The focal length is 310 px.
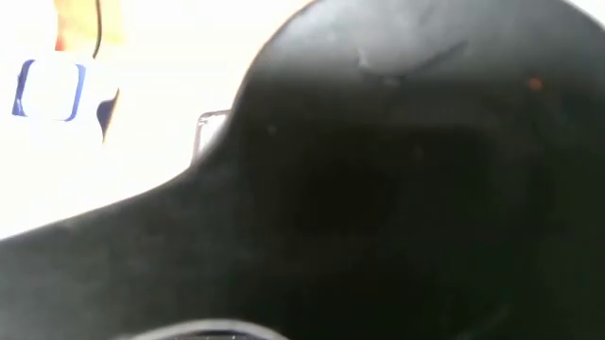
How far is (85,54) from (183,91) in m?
0.161

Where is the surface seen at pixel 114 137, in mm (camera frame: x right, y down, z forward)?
(-252, -43, 416)

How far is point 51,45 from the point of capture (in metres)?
0.452

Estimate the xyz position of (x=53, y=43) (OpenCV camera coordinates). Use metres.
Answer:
(-0.367, -0.186, 0.454)

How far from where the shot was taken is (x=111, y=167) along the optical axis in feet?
1.325

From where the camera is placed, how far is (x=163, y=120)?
1.405 ft

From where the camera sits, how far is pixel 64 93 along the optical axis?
0.400 meters

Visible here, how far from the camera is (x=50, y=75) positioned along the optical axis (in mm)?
391

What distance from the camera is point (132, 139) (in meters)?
0.417

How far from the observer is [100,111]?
0.421 m

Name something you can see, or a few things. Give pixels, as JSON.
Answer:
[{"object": "pack", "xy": [397, 189]}]

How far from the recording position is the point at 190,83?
0.447 metres
